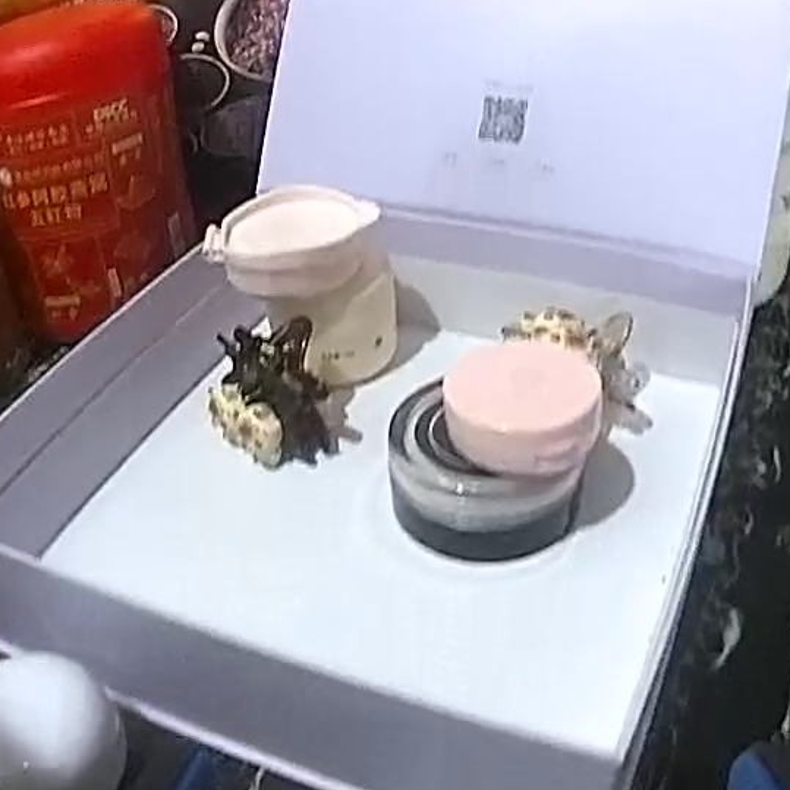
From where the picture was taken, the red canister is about 32.0 cm away.
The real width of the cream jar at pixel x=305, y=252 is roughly 5.3 cm.
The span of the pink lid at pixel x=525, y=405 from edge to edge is 4.8 cm.
